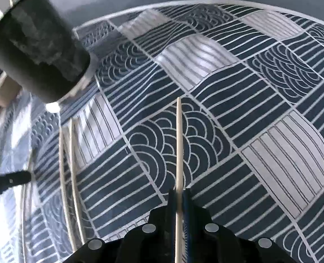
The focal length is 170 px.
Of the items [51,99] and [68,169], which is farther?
[51,99]

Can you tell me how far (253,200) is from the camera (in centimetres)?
11.2

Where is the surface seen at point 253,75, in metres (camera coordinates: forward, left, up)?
(0.158, -0.094, 0.062)

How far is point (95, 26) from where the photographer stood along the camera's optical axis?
32.7 centimetres

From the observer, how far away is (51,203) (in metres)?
0.167

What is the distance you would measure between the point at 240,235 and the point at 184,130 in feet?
0.330

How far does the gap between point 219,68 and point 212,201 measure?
13.6 cm

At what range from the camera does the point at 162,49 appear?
0.212 m

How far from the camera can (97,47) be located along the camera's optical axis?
0.886 ft

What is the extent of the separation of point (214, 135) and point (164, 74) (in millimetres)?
92

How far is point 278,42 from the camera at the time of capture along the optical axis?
0.167m

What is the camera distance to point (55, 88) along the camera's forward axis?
0.663ft

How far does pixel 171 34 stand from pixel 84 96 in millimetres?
149

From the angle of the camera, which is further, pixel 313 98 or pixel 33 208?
pixel 33 208

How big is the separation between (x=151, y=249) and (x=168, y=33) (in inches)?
10.02

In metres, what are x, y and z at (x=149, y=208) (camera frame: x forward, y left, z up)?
(0.133, 0.011, -0.063)

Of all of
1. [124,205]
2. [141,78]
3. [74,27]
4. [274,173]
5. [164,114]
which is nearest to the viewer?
[274,173]

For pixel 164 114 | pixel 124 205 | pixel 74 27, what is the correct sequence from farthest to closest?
pixel 74 27, pixel 164 114, pixel 124 205

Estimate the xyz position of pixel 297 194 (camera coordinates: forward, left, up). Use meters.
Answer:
(0.101, -0.108, -0.048)

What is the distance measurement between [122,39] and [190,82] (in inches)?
6.32

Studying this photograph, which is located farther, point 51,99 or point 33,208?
point 51,99

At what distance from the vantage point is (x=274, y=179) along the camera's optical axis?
0.370 feet

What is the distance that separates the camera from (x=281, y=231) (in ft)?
0.305
